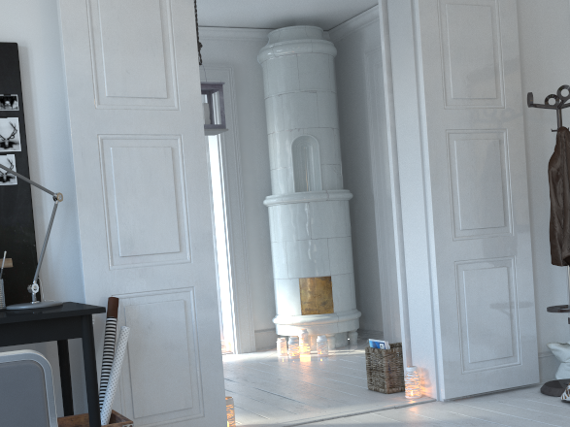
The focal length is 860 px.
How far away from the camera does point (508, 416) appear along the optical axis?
166 inches

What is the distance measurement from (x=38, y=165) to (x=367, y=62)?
4123 millimetres

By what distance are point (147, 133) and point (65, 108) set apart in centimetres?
38

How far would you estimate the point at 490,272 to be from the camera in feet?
15.8

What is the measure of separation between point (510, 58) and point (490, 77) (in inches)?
7.0

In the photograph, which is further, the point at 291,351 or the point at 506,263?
the point at 291,351

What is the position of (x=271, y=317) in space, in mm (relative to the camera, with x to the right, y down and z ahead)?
(-122, 932, 7641)

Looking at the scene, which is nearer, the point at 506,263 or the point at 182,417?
the point at 182,417

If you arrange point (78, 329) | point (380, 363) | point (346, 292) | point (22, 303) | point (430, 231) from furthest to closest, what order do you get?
point (346, 292)
point (380, 363)
point (430, 231)
point (22, 303)
point (78, 329)

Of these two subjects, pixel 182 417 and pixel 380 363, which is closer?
pixel 182 417

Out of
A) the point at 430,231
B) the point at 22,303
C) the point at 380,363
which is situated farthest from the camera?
the point at 380,363

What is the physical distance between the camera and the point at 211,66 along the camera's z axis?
7483 millimetres

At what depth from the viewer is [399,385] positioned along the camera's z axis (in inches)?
201

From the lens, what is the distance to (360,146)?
7729mm

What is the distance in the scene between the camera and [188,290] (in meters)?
4.05

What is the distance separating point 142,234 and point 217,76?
3.79 metres

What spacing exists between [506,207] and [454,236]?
396 millimetres

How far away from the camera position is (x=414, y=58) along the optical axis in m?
4.79

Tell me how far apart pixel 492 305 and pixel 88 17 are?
2631mm

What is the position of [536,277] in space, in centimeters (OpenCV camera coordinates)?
(148, 38, 508)

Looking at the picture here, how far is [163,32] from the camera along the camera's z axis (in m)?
4.08

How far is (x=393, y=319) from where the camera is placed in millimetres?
7269

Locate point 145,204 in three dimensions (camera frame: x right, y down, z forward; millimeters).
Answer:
(-641, -41, 3952)
